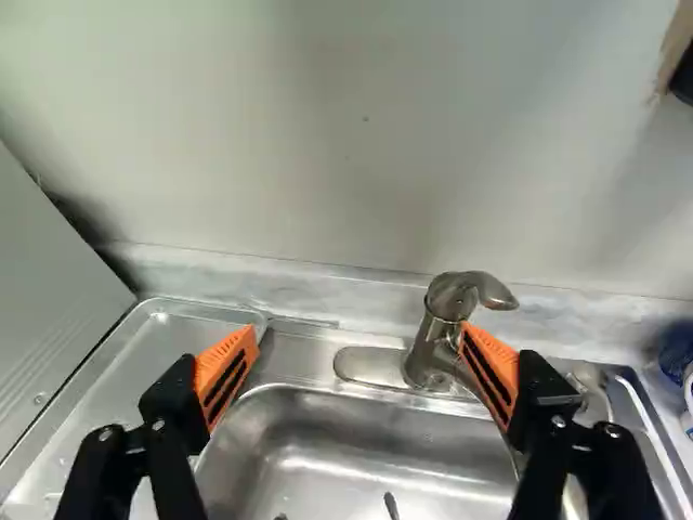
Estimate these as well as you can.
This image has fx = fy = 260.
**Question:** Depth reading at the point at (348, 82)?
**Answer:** 9.2 inches

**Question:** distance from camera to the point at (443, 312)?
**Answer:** 9.9 inches

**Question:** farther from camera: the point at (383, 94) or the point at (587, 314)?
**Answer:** the point at (587, 314)

